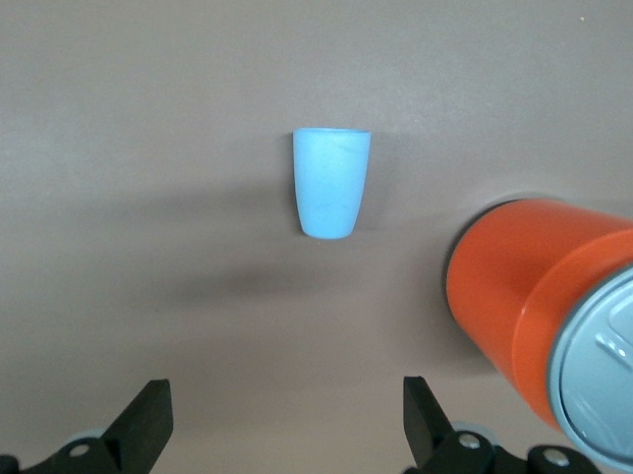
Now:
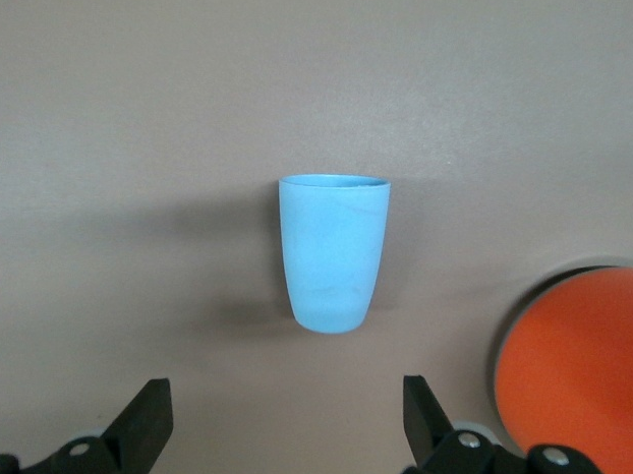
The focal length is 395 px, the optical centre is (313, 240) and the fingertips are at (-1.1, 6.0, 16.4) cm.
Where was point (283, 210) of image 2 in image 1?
[296, 150]
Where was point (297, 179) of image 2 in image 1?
[306, 129]
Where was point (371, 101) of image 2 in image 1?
[360, 74]
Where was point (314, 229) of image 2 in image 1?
[317, 162]
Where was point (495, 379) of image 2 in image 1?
[447, 281]
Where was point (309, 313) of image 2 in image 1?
[312, 224]
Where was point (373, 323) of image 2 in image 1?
[359, 238]
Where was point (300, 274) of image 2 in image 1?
[307, 195]
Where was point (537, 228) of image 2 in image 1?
[480, 170]
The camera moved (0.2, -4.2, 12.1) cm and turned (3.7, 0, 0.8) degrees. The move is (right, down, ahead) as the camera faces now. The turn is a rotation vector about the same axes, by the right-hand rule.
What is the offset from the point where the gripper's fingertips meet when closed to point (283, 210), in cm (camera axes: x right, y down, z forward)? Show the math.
In image 1: (296, 150)
Lens distortion: small
Without the rotation = (296, 150) rotated by (-3.7, 0, -0.8) degrees = (295, 177)
Disparity in y = 177 − 210 = -33 px
Pixels from centre = 177 − 240 = -63 px
Depth = (focal length × move down − pixels from centre × move ahead) ÷ disparity = (395 × (-4.2) − (-63) × 12.1) ÷ (-33) = (-1659 − (-762.3)) ÷ (-33) = -896.7 ÷ (-33) = 27.2 cm
Right of the camera = (x − centre x) × depth ÷ focal length = (283 − 313) × 27.2 ÷ 395 = -2.1 cm
Down from the camera = (y − centre y) × depth ÷ focal length = (210 − 240) × 27.2 ÷ 395 = -2.1 cm
From the fingertips = (right, down, depth) − fingertips = (-2.1, -2.1, 27.2) − (-1.1, 6.0, 16.4) = (-1.0, -8.1, 10.8) cm
Between the fingers? no
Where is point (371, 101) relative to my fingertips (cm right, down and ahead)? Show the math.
In image 1: (360, 74)
Lens distortion: small, but there's too little parallax to triangulate reliably
Estimated depth ≈ 29.7 cm
Right of the camera = (x − centre x) × depth ÷ focal length = (371 − 313) × 29.7 ÷ 395 = 4.4 cm
Down from the camera = (y − centre y) × depth ÷ focal length = (101 − 240) × 29.7 ÷ 395 = -10.5 cm
From the fingertips = (right, down, depth) − fingertips = (4.4, -10.5, 29.7) − (-1.1, 6.0, 16.4) = (5.5, -16.5, 13.3) cm
Between the fingers? no
